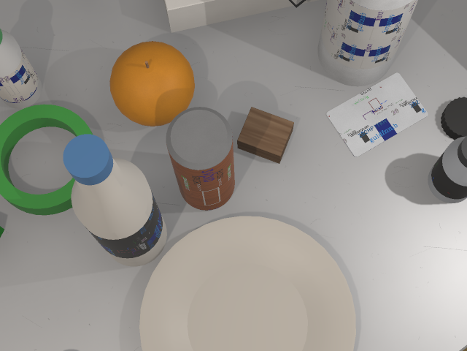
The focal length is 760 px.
Operator: Looking at this photo, would you say the card located at [376, 114] is nearer to the camera than the can located at [202, 157]? Answer yes or no.
Robot: No.
Operator: Which object has the greater depth, the surface at [240, 286] or the bottle located at [114, 202]?
Robot: The surface at [240, 286].
Operator: please estimate depth for the surface at [406, 39]
Use cm.
Robot: 77 cm.
Operator: Please estimate how far the bottle located at [114, 202] lies from the surface at [357, 155]. Use cm.
Robot: 28 cm.
Operator: How far away does the surface at [357, 155] sit from the point where this was shot? Use cm.
Robot: 74 cm.
Operator: Depth to the surface at [164, 247], please. Use cm.
Robot: 71 cm.
Operator: Work out how far the can located at [202, 157] is from the surface at [240, 286]. Use cm.
Robot: 16 cm.
